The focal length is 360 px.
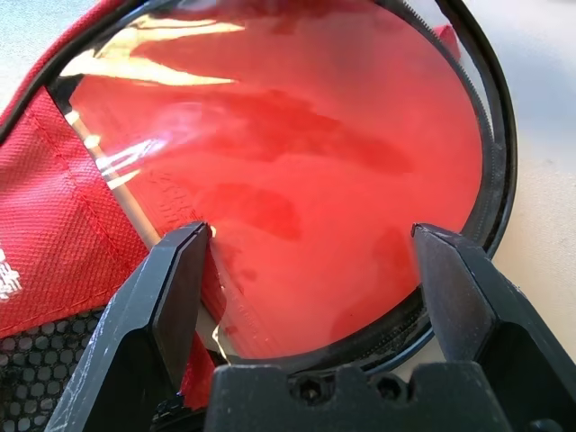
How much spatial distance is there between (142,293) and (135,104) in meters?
0.074

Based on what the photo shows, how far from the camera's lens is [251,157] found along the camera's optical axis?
123 mm

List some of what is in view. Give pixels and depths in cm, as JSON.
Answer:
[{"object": "ping-pong paddle", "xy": [297, 162], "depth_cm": 12.5}]

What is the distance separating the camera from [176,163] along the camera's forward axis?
4.66 inches

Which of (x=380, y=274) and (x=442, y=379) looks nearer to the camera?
(x=442, y=379)

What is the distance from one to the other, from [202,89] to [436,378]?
0.116m

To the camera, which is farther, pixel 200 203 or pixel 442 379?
pixel 200 203

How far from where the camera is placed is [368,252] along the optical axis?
11.9 centimetres

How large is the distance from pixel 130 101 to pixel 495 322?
0.415 ft

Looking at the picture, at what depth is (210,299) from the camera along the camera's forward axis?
0.362ft

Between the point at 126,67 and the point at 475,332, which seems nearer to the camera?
the point at 475,332

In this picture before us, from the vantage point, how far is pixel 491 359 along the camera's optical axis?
3.09 inches

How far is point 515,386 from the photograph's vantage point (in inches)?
2.87

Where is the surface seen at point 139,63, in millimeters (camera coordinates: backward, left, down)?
(-127, 52, -55)

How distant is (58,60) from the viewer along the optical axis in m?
0.121

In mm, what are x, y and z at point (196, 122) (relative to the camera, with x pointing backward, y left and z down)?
(-124, 30, -33)

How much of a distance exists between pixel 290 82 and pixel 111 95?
0.064 m

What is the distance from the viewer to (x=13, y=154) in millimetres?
111
